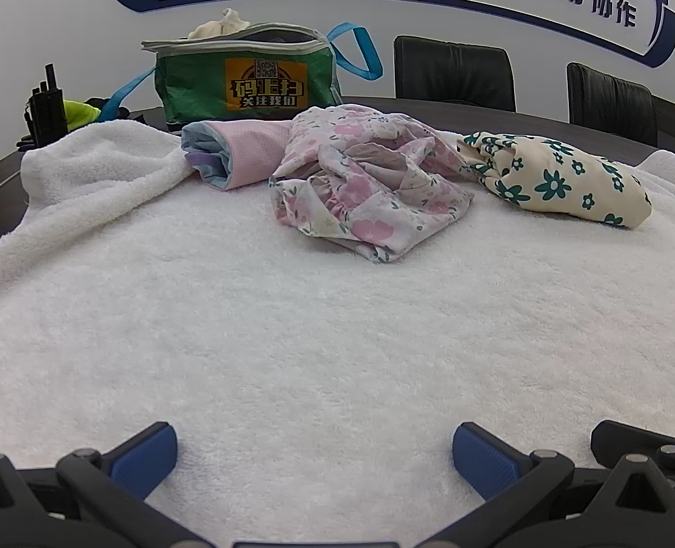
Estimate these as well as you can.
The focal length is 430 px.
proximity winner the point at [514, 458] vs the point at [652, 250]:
point at [514, 458]
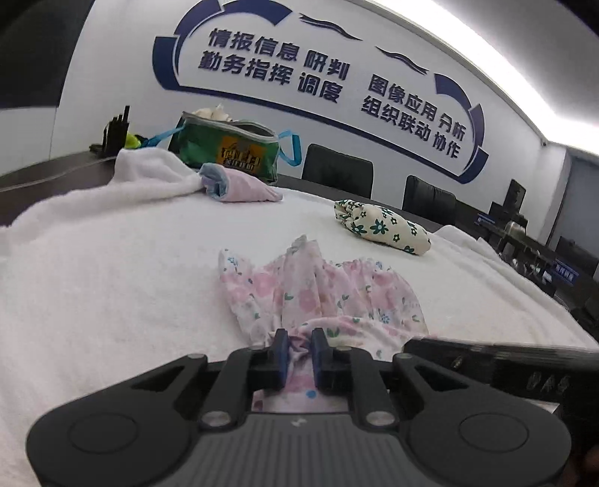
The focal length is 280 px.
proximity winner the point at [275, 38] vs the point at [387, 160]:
point at [275, 38]
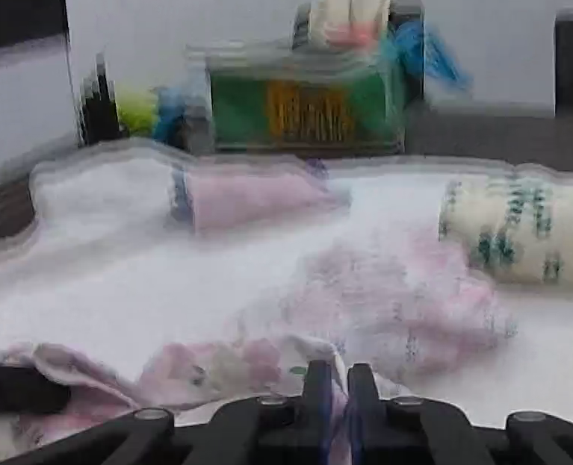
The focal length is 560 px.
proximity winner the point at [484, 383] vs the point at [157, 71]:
point at [484, 383]
